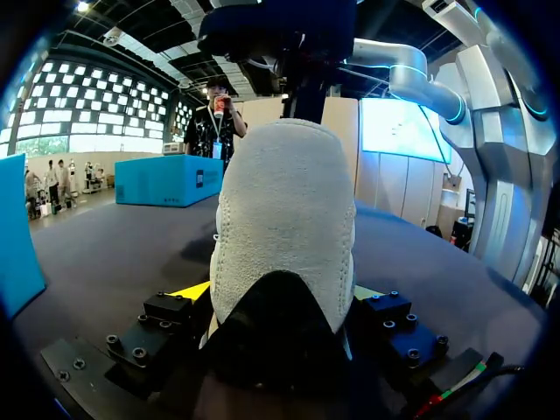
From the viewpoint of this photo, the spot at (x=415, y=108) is 129 cm away.
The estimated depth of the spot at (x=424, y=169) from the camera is 190 cm.
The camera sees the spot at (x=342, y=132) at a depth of 200 cm.
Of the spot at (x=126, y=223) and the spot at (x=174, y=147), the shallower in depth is the spot at (x=126, y=223).
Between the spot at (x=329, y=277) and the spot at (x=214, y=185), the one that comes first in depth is the spot at (x=329, y=277).
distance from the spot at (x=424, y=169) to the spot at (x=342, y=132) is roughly 129 cm
